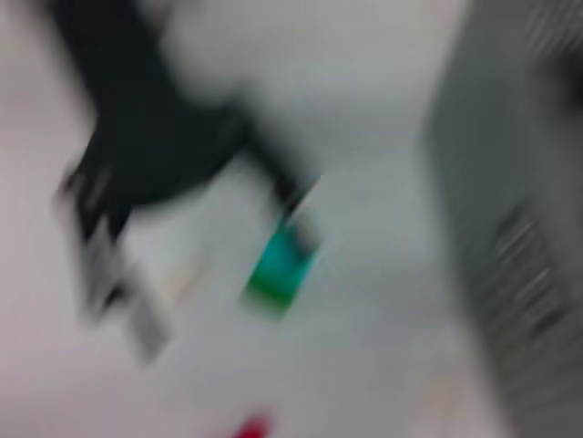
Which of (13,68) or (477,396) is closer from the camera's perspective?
(477,396)

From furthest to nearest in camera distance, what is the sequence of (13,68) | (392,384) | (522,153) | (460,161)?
(13,68) > (392,384) > (460,161) > (522,153)

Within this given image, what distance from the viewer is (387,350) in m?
0.37

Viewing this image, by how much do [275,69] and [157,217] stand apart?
15.9 cm

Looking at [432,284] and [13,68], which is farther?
[13,68]

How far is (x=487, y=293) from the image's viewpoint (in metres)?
0.30

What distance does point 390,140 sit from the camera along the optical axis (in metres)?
0.43

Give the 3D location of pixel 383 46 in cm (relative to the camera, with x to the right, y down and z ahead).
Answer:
(7.4, -14.9, 47.0)

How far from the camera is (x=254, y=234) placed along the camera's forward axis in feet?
1.31

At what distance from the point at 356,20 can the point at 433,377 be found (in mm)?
302

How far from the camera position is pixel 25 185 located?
415 mm

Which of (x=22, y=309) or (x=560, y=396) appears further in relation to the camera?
(x=22, y=309)

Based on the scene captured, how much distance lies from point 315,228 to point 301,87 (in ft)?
0.41

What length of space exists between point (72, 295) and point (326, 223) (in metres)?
0.18

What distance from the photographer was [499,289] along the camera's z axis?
0.28 meters

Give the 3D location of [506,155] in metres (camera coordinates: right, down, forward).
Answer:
(0.097, -0.031, 0.258)

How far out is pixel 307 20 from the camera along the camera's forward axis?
1.573ft

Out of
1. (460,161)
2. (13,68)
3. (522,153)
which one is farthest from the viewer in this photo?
(13,68)

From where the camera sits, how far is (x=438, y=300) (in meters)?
0.38

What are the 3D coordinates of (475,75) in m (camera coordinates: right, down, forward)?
(0.090, -0.074, 0.281)

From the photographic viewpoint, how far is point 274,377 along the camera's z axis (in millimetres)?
359

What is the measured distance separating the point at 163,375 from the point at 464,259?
0.20 meters

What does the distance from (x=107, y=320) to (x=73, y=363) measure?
33 mm
